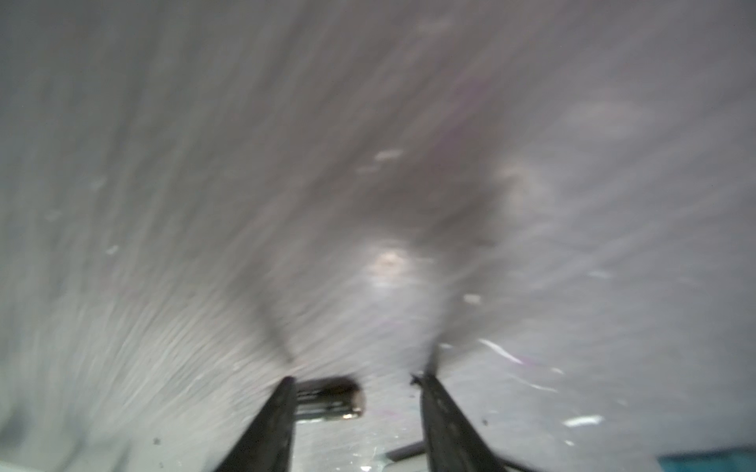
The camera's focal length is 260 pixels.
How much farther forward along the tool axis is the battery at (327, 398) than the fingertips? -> That'd be 0.9 centimetres.
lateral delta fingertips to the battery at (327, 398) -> From here, 1.2 centimetres left.
